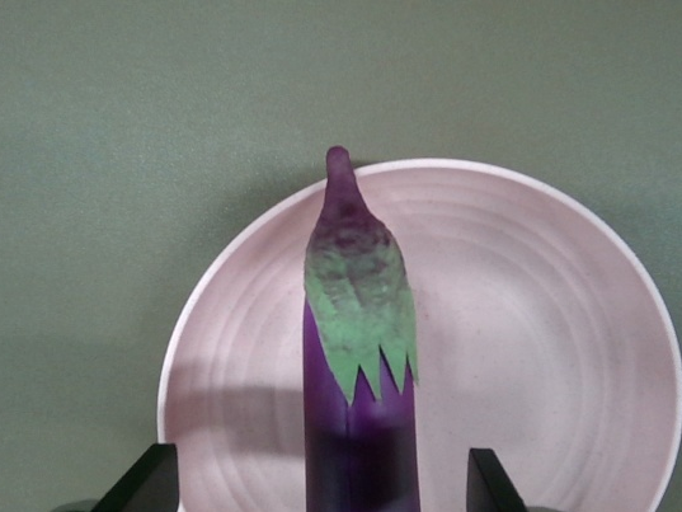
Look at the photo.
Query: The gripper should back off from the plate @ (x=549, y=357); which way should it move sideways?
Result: left
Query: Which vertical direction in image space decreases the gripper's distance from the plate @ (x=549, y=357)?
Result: up
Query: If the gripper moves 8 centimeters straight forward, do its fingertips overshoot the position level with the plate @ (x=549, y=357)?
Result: yep
